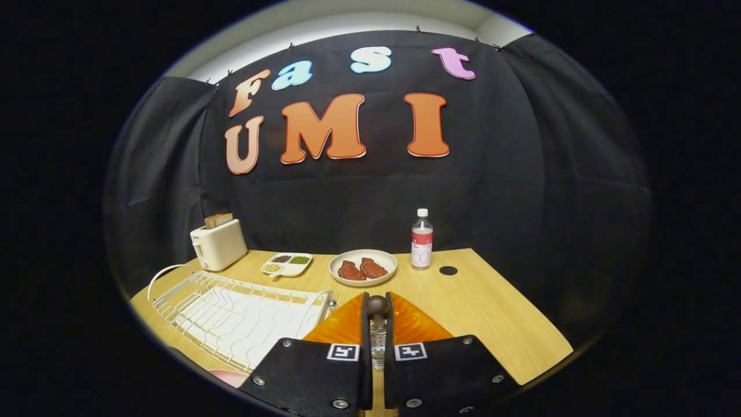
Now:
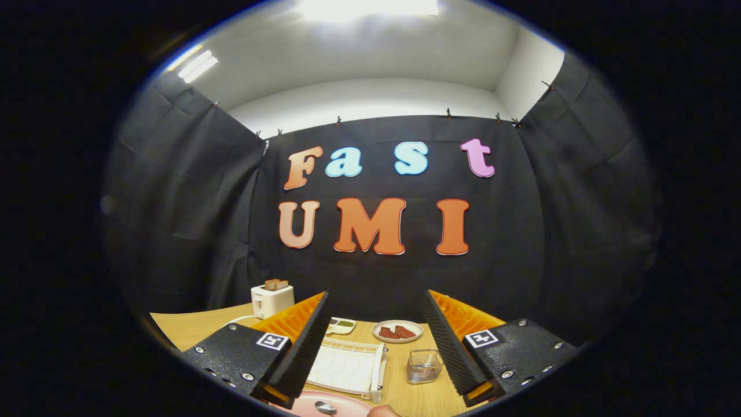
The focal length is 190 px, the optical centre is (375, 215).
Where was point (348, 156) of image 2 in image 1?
[298, 68]
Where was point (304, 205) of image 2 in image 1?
[248, 124]
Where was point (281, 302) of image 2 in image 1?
[223, 242]
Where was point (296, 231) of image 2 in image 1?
[242, 154]
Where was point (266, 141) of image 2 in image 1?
[216, 85]
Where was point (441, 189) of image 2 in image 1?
[409, 84]
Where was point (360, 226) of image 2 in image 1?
[309, 129]
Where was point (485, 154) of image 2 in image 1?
[462, 60]
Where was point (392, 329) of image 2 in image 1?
[357, 263]
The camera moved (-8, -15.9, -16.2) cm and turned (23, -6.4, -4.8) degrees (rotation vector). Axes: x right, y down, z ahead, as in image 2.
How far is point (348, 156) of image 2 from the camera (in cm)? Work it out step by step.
Match in image 1: (298, 68)
Lens distortion: too large to triangulate
Depth by eye ≈ 104.7 cm
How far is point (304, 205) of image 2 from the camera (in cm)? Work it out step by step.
Match in image 1: (248, 124)
Lens distortion: too large to triangulate
Depth by eye ≈ 101.8 cm
